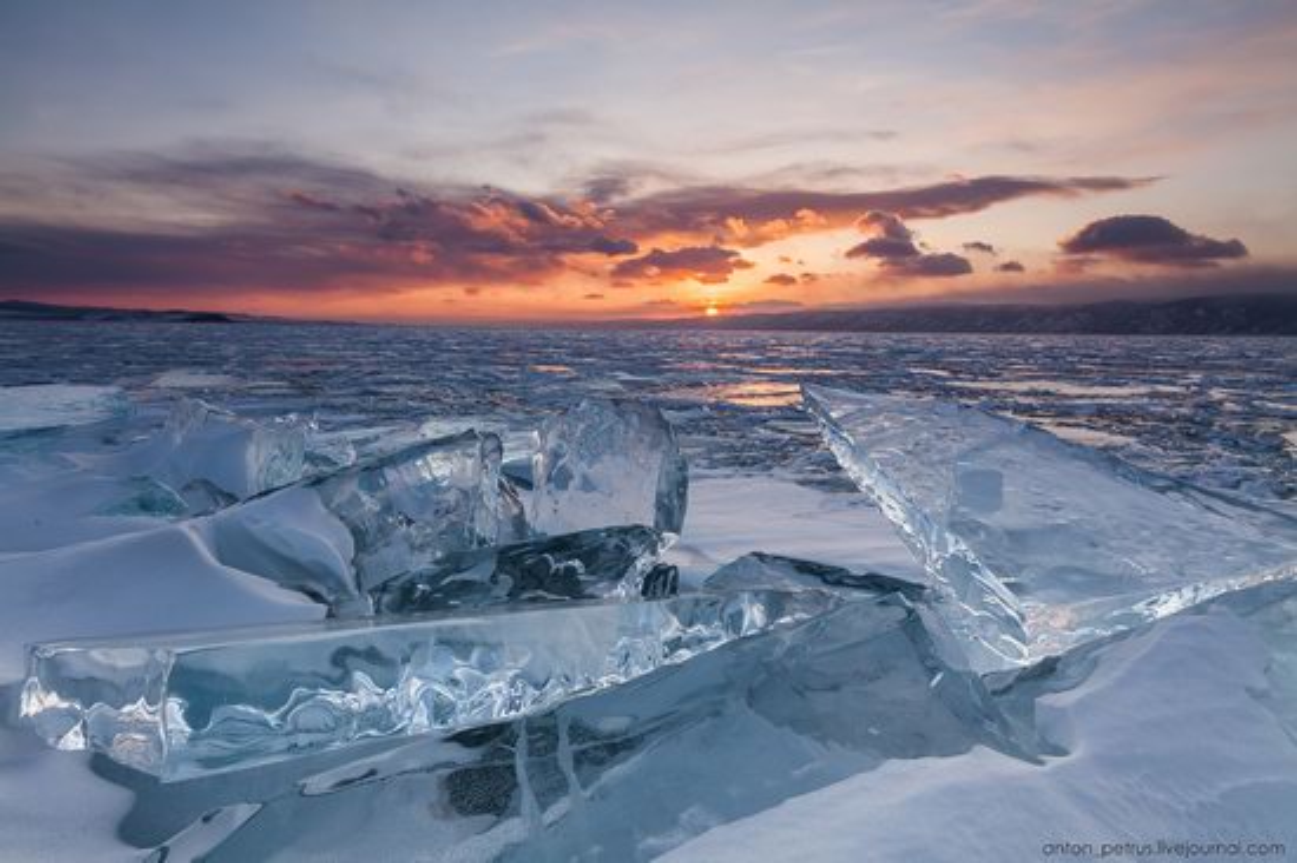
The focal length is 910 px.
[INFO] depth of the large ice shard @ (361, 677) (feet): 4.2
